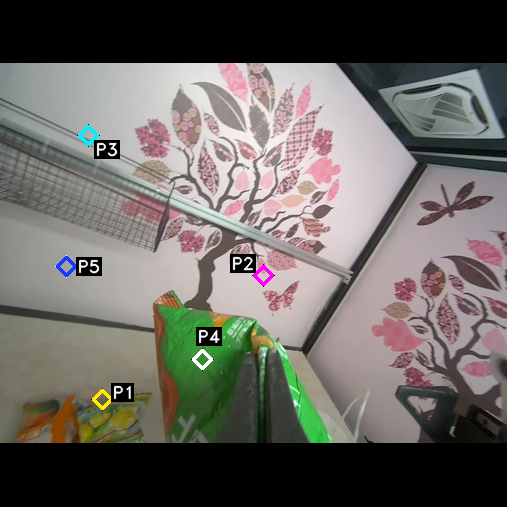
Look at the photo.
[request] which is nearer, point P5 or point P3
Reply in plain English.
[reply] Point P3 sits closer.
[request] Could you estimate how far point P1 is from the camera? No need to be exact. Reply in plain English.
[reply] About 50 centimeters from the camera.
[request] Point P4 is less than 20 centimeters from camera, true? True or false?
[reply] true
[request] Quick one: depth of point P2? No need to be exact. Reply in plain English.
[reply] Approximately 86 centimeters.
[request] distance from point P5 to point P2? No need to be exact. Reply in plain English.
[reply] Looks like 61 centimeters.
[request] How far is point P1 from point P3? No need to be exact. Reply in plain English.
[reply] That's roughly 56 centimeters.
